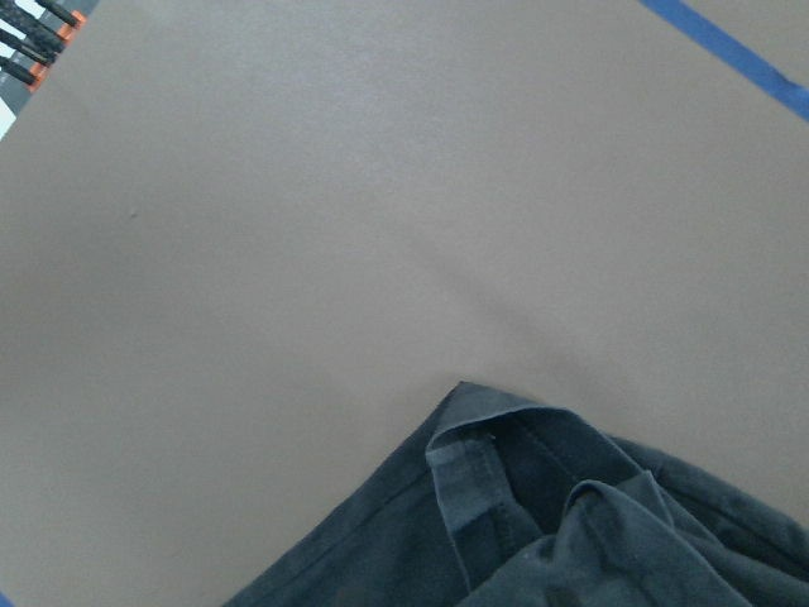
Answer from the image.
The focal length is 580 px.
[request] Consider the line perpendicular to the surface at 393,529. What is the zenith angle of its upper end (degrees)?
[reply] 3 deg.
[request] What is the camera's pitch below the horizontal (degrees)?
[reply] 82 deg.
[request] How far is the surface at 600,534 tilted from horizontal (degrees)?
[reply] 25 deg.
